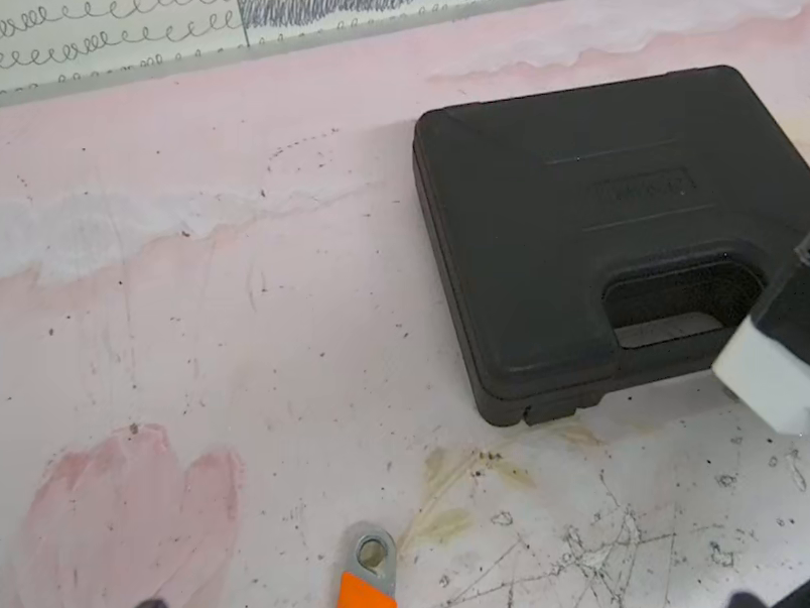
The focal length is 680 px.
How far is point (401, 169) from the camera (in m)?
0.488
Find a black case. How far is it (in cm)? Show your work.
Location: (618, 204)
Edge pixels: (596, 85), (677, 375)
Apparent size = √((677 − 596)² + (375 − 85)²) = 301 px
Real size ≈ 18.3 cm
Depth = focal length × real size / apparent size = 680 × 18.3 / 301 = 41.3 cm
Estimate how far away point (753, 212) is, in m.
0.389
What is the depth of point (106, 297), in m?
0.420
